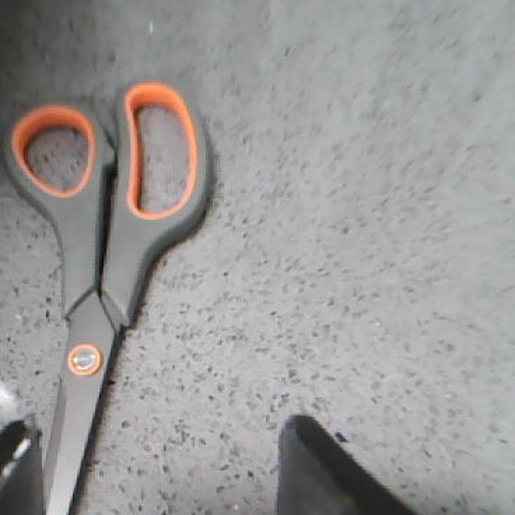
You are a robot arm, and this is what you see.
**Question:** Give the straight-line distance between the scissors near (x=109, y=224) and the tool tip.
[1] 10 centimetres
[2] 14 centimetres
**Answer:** 2

